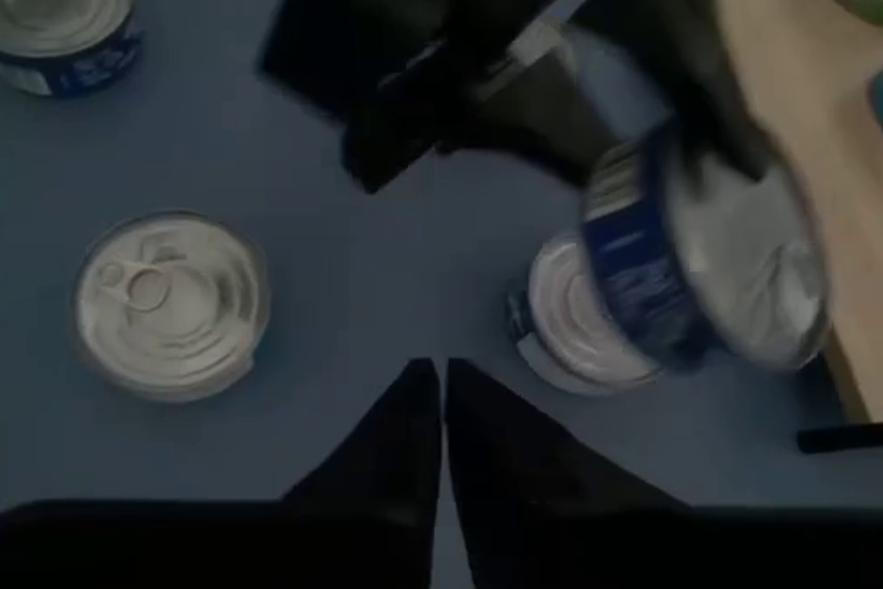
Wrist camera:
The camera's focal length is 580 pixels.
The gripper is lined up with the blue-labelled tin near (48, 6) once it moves 19 cm to the left and 9 cm up.
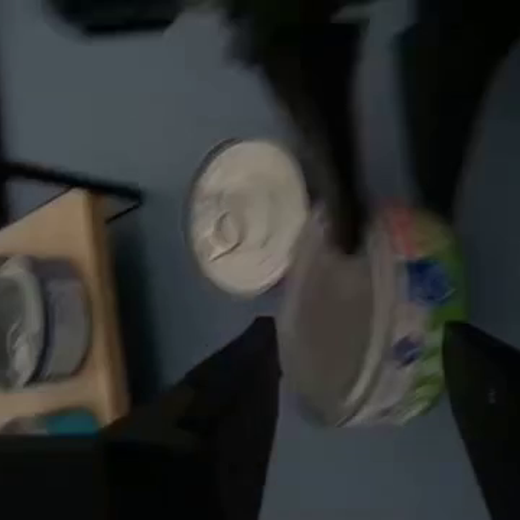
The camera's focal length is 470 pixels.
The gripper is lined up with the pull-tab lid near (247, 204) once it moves 5 cm to the left and 0 cm up.
